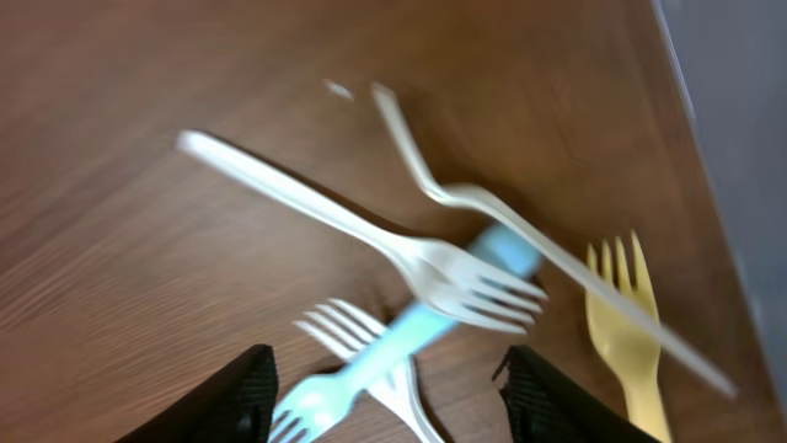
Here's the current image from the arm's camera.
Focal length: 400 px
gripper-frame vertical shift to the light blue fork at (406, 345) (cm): down 4.9
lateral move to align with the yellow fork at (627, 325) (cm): right 9.1
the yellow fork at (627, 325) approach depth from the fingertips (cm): 5.0
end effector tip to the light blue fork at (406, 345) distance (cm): 7.6
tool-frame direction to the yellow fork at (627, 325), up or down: down
